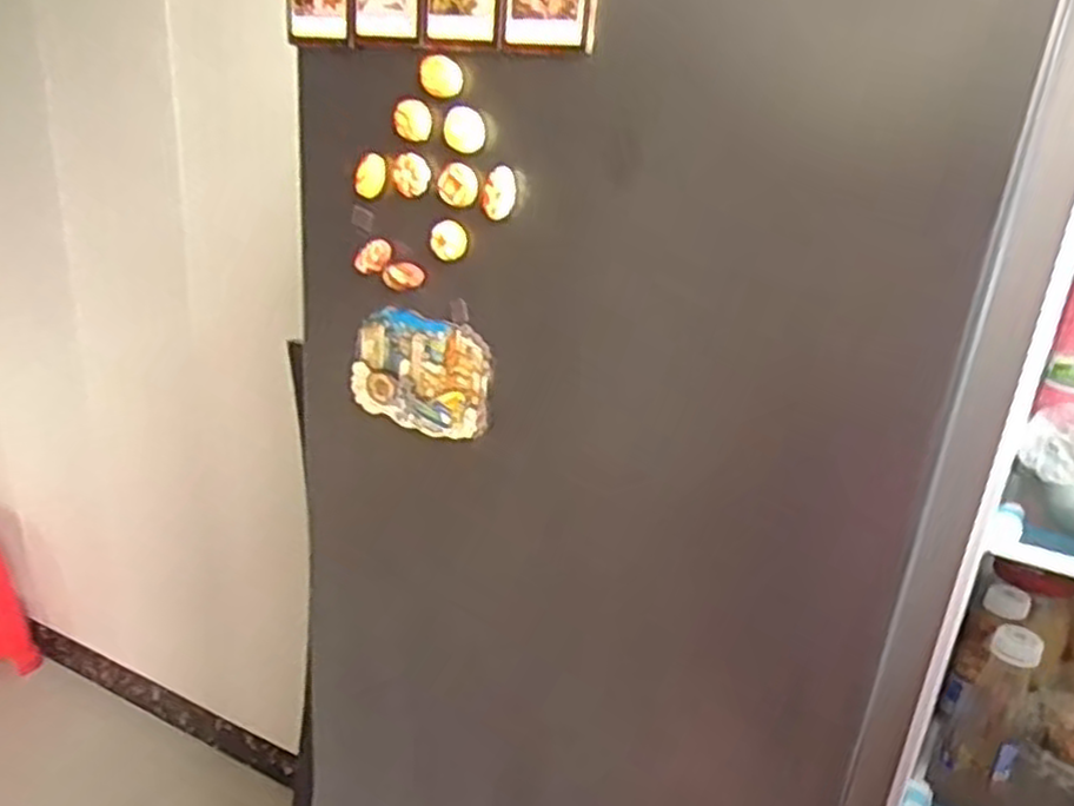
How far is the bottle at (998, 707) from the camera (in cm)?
78.5
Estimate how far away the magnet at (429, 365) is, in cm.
49.5
